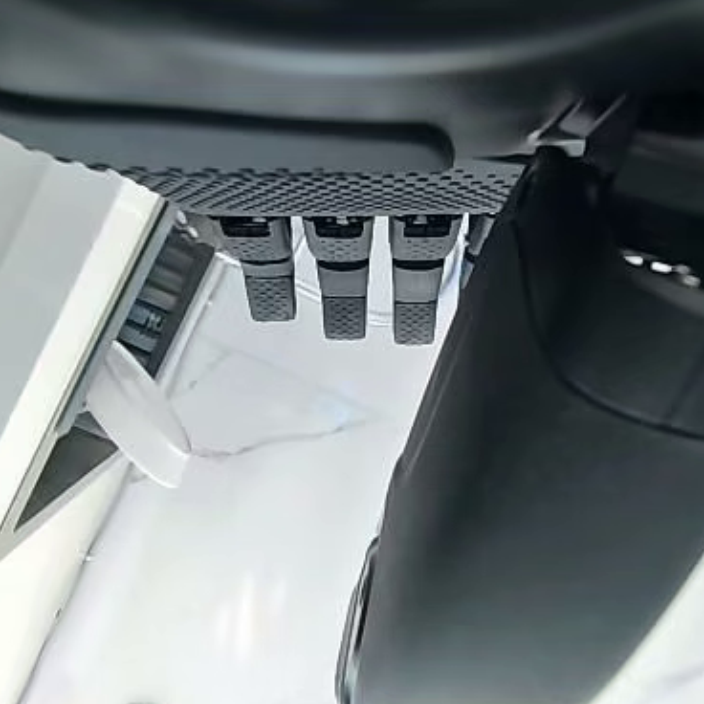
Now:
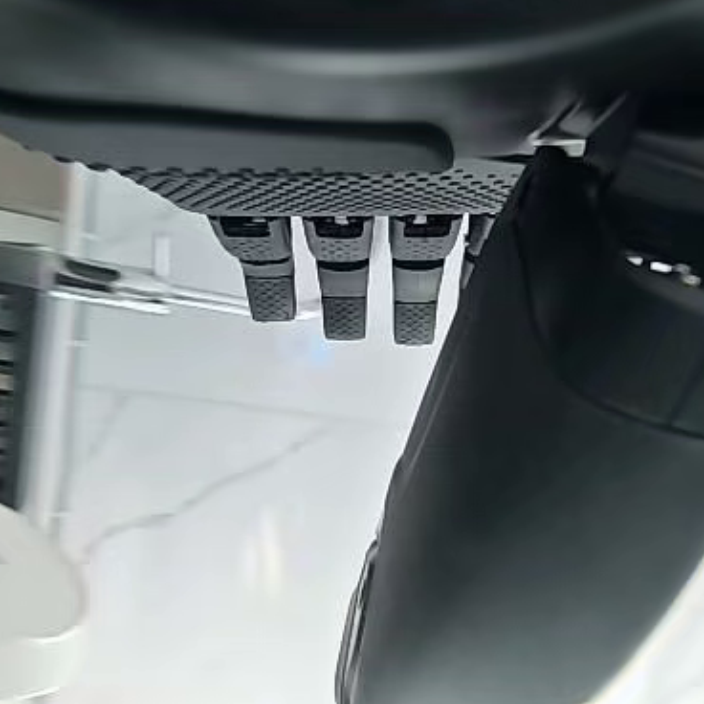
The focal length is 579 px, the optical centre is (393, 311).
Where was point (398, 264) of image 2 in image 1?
on the gripper
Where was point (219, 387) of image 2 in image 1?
[289, 359]
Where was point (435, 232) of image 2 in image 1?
on the gripper
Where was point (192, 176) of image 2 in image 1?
on the gripper
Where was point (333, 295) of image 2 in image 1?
on the gripper
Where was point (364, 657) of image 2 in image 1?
on the gripper
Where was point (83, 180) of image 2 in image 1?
hidden
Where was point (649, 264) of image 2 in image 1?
on the gripper
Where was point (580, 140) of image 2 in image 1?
on the gripper
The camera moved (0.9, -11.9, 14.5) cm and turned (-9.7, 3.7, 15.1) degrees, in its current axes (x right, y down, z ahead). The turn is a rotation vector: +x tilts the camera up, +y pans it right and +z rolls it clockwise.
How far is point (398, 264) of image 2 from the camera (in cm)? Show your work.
Match in image 1: it moves with the camera, so can't triangulate
Depth: about 15.8 cm
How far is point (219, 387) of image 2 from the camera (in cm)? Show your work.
Match in image 1: (289, 359)
Lens distortion: small
With the camera's turn undone = (289, 359) rotated by (9.7, -3.7, -15.1) degrees = (254, 293)
Parallax in y = 293 - 387 = -94 px
Pixels from centre = 293 - 311 = -18 px
Depth = (focal length * move down - pixels from centre * move ahead) / parallax = (579 * (-11.9) - (-18) * 14.5) / (-94) = (-6890.1 - (-261)) / (-94) = -6629.1 / (-94) = 70.5 cm
